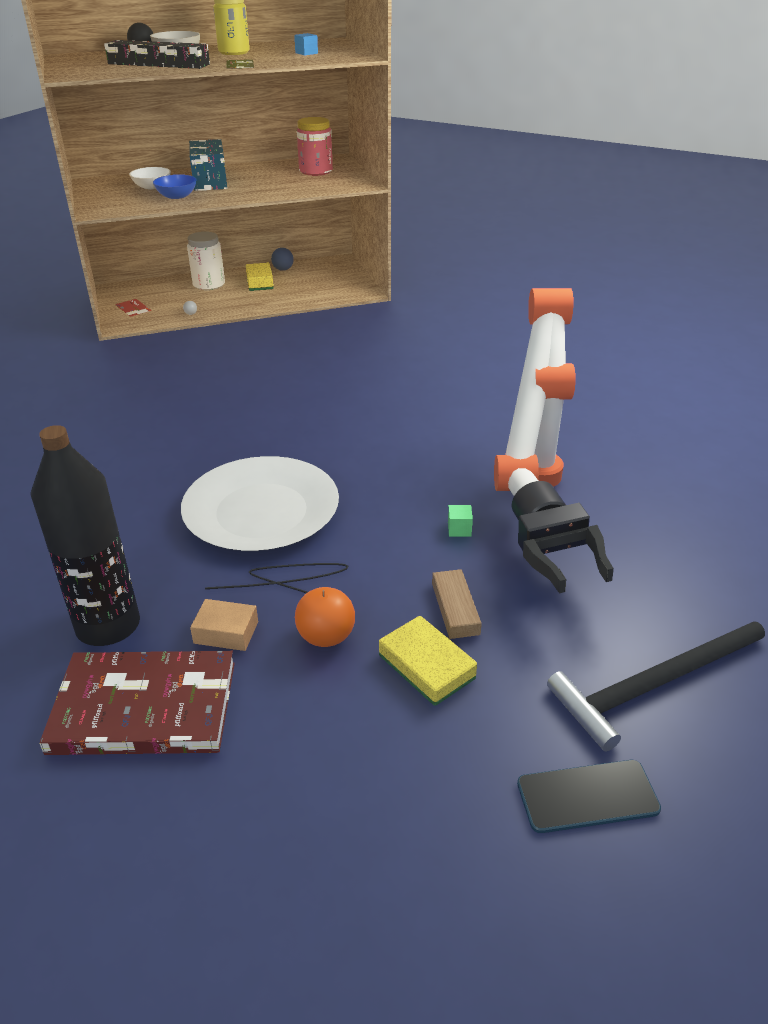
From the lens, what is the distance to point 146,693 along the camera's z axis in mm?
1040

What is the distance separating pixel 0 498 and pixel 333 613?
2.195 ft

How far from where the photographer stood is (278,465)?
1.443m

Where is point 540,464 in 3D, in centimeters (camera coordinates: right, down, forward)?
(26.0, -7.9, 140.0)

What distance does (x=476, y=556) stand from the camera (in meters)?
1.278

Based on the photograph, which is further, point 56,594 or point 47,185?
point 47,185

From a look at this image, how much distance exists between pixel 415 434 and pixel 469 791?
2.475 feet

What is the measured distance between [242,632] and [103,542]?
0.211 meters

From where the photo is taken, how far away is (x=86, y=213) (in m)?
1.747

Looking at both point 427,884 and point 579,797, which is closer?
point 427,884

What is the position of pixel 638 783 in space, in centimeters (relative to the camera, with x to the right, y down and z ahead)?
(28.7, 30.7, 95.3)

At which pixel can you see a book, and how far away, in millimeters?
(140, 703), 1028 millimeters

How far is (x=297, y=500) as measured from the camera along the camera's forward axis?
1386mm

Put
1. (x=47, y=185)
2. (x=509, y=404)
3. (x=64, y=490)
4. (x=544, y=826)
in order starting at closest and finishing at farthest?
(x=544, y=826), (x=64, y=490), (x=509, y=404), (x=47, y=185)

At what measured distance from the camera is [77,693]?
1.041 m

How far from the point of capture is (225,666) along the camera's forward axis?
1.075 metres

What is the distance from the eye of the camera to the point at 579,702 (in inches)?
40.26

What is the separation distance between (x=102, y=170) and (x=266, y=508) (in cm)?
107.9
